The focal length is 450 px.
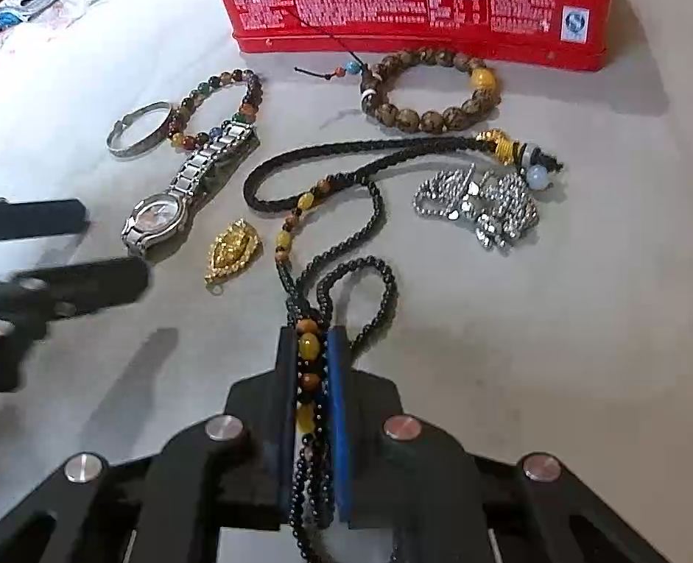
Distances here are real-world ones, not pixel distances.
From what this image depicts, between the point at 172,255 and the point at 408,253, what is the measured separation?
0.100m

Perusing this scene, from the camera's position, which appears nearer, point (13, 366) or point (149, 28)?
point (13, 366)

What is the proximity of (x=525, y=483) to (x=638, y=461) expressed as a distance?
8.0 centimetres

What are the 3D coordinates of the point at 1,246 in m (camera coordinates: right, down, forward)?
(-0.208, -0.016, 0.215)

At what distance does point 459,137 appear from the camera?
185 mm

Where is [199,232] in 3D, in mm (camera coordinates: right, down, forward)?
(-64, -21, 191)

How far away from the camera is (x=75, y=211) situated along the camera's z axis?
0.197 metres

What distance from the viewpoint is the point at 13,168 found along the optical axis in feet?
0.860

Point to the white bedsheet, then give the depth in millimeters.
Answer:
(679, 302), 134 millimeters

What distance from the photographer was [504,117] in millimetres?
200

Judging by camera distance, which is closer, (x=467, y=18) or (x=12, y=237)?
(x=12, y=237)

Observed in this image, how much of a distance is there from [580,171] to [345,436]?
158 mm

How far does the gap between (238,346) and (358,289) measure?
0.156 ft

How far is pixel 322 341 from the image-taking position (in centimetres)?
12.4

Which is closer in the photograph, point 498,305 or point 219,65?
point 498,305

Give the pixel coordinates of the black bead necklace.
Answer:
(347, 266)

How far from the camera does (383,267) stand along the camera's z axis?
0.532 ft

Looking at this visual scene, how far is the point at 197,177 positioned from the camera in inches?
8.01

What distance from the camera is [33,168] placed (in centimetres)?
25.4
